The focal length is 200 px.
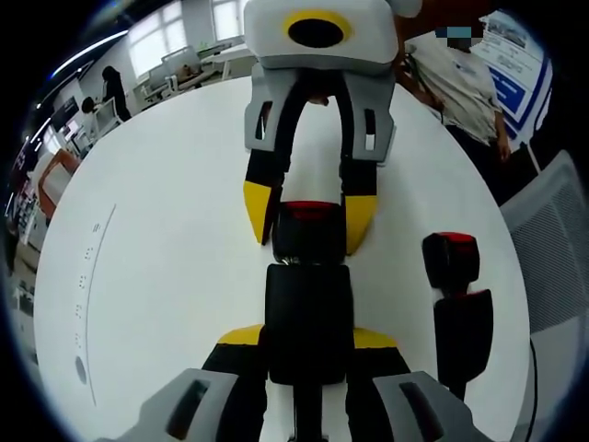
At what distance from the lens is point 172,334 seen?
117mm

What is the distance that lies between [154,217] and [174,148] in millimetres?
132

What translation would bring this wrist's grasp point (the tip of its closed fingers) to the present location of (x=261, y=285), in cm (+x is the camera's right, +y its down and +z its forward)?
(-3.4, -2.3, 2.4)

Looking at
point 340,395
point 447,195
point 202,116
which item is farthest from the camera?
point 202,116

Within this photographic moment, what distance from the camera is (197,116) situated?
0.277 meters

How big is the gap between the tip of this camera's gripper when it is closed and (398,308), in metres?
0.071

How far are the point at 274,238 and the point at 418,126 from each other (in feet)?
1.066

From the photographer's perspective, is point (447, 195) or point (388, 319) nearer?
point (388, 319)

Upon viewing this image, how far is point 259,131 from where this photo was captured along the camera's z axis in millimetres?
121

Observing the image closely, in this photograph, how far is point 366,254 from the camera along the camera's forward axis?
5.95 inches

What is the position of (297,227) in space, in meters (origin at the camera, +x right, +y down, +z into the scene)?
(-0.004, -0.007, 0.134)

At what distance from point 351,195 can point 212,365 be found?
12.4 centimetres

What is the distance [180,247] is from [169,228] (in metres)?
0.029

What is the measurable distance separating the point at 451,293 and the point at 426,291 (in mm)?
23

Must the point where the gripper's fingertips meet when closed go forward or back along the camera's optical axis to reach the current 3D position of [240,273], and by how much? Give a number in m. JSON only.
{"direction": "forward", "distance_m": 0.028}

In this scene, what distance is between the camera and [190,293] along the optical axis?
0.441 ft

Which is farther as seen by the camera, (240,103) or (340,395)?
(240,103)

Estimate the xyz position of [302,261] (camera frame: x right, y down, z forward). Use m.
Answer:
(0.000, 0.016, 0.132)

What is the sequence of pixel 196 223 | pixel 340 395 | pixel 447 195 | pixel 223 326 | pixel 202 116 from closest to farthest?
1. pixel 340 395
2. pixel 223 326
3. pixel 196 223
4. pixel 447 195
5. pixel 202 116

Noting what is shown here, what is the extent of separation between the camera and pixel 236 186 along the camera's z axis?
0.606ft

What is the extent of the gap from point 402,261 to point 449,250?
4.2 cm

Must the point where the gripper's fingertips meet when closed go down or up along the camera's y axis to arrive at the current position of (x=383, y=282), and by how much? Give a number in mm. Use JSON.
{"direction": "up", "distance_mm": 24}

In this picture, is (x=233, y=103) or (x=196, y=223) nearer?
(x=196, y=223)

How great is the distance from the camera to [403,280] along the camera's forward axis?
0.462 feet

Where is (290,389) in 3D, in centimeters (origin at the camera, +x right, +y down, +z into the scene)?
(-0.9, 10.3, 10.3)

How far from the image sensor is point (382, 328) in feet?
0.407

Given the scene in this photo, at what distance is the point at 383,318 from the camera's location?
12.8 cm
